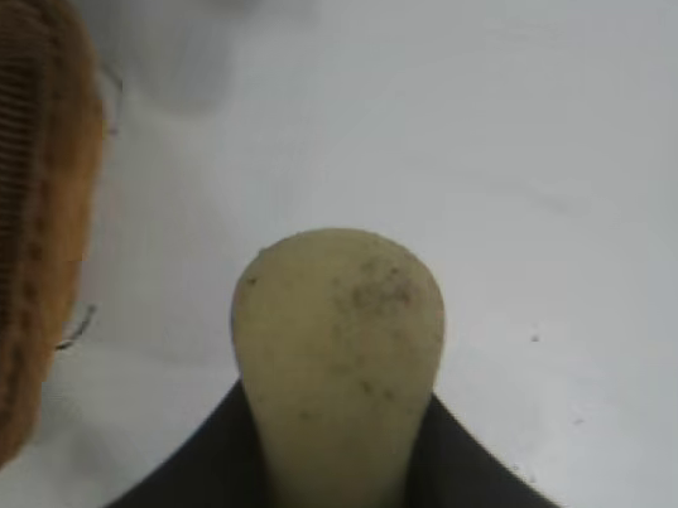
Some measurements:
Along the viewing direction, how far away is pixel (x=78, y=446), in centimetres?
Around 31.7 centimetres.

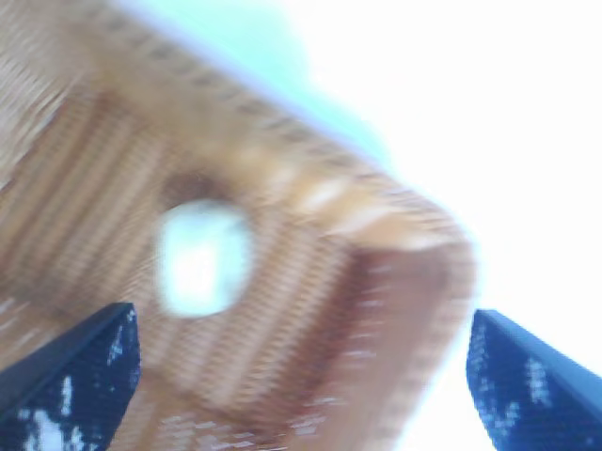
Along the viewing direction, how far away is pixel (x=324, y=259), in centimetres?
Around 27.0 centimetres.

